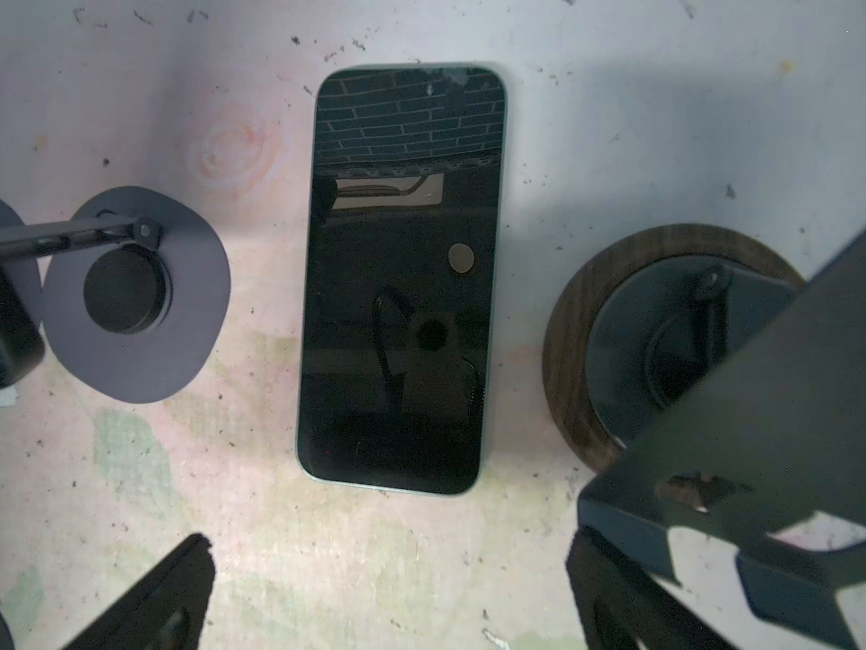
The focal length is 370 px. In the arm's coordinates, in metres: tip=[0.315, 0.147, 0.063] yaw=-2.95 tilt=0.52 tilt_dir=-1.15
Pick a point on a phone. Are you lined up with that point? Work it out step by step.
Phone: pixel (406, 168)
Going straight down, the gripper lands at: (396, 487)
Gap right in the picture: about 0.005 m
Gap up in the picture: about 0.112 m
Picture right, in the arm's axes = (cos(yaw), sin(yaw)) = (cos(-2.95), sin(-2.95)) = (-0.982, -0.190)
Picture up, in the arm's axes = (-sin(yaw), cos(yaw)) = (0.190, -0.982)
Move = gap right * picture right + gap up * picture up = 0.005 * (-0.982, -0.190) + 0.112 * (0.190, -0.982) = (0.016, -0.111) m
Target = tip + move = (0.315, 0.147) + (0.016, -0.111) = (0.331, 0.036) m
Length of the move = sqrt(0.016^2 + (-0.111)^2) = 0.112 m
Lined up (within 0.02 m)? 0.112 >= 0.02, so no
